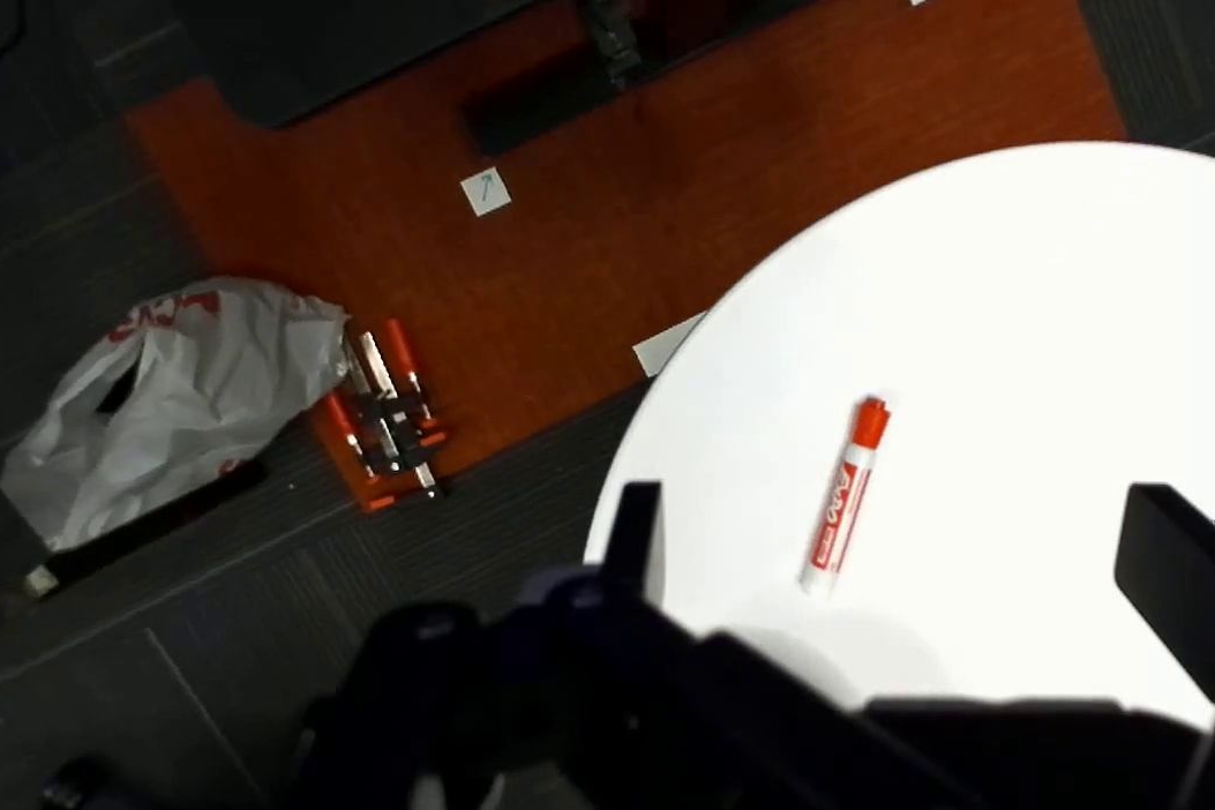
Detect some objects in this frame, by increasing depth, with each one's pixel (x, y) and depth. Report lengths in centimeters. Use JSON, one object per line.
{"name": "red dry-erase marker", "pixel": [825, 560], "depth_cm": 50.4}
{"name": "white plastic bag", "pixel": [195, 381], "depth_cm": 90.2}
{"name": "white paper marker", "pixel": [486, 192], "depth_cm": 111.5}
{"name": "white paper marker", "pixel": [653, 353], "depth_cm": 117.7}

